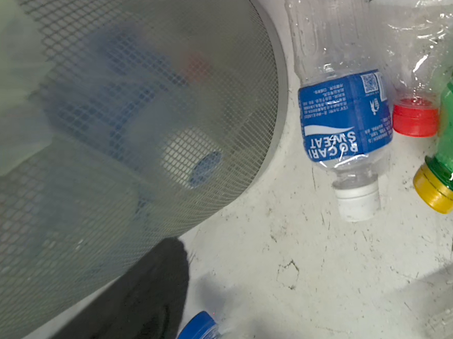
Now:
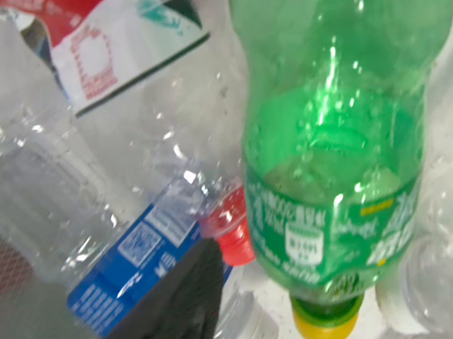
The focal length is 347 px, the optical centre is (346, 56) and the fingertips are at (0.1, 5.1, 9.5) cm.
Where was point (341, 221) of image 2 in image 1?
out of view
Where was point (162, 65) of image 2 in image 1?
out of view
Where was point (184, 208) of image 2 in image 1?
[398, 80]
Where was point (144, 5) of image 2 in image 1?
out of view
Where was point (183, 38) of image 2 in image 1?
out of view
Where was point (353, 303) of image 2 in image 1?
out of view
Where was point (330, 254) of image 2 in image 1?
out of view
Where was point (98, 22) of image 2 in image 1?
out of view
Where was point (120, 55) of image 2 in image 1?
out of view
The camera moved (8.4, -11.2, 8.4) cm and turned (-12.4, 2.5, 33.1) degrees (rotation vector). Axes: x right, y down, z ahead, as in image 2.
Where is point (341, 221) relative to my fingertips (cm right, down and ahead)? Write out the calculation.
Match in image 1: out of view, so can't triangulate
Depth by eye ≈ 9.6 cm
Right of the camera ≈ -0.1 cm
Down from the camera ≈ 4.3 cm
From the fingertips = (right, down, depth) - fingertips = (-0.1, 4.3, 9.6) - (0.1, 5.1, 9.5) = (-0.2, -0.8, 0.1) cm
Would closing now pinch that exact spot? yes
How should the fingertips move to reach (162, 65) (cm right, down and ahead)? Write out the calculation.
Match in image 1: out of view, so can't triangulate
Depth by eye ≈ 11.3 cm
Right of the camera = (x - centre x) × depth / focal length = (162 - 346) × 11.3 / 347 = -6.0 cm
Down from the camera = (y - centre y) × depth / focal length = (65 - 56) × 11.3 / 347 = 0.3 cm
From the fingertips = (right, down, depth) - fingertips = (-6.0, 0.3, 11.3) - (0.1, 5.1, 9.5) = (-6.1, -4.8, 1.8) cm
Would closing now pinch that exact spot? no
